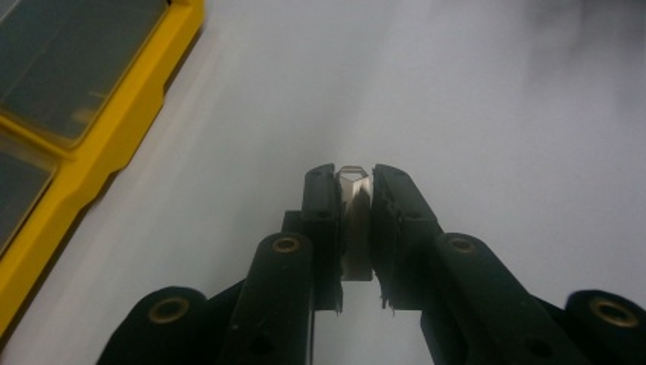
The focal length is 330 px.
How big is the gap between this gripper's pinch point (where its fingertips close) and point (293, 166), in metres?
0.088

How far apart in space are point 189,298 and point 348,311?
0.385 feet

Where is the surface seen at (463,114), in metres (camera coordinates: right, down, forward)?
(0.085, -0.041, 0.199)

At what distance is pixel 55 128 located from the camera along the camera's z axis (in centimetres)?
16.6

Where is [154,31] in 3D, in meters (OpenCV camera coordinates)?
(-0.106, -0.096, 0.208)

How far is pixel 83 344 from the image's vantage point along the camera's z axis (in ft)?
0.549

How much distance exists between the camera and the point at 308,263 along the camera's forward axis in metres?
0.066

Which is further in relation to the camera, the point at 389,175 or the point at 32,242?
the point at 32,242

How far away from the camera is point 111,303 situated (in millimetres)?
174

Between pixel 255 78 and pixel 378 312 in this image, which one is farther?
pixel 255 78

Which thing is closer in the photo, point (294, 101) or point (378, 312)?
point (378, 312)

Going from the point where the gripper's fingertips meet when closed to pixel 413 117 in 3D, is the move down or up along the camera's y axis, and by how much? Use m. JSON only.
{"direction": "up", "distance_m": 0.047}

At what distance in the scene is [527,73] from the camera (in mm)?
206

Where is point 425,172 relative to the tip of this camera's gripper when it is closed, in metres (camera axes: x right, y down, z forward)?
(0.049, -0.013, 0.074)

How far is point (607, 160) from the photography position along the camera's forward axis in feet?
0.597

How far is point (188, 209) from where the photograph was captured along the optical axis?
0.190 metres

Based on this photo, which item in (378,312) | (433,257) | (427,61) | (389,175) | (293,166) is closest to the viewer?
(433,257)

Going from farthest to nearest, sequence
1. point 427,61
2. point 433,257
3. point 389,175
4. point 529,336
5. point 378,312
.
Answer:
point 427,61
point 378,312
point 389,175
point 433,257
point 529,336

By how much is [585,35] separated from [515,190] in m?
0.124

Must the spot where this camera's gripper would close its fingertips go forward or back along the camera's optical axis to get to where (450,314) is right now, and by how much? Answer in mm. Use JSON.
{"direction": "back", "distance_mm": 53}

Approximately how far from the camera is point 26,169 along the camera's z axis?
0.527 ft

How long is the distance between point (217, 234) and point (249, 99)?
3.54 inches

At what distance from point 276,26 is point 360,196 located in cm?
19.0

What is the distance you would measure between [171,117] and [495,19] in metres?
0.228

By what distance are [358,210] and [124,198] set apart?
16.5cm

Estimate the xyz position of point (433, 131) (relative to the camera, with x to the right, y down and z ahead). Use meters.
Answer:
(0.066, -0.031, 0.197)

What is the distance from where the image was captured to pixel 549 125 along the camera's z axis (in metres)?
0.192
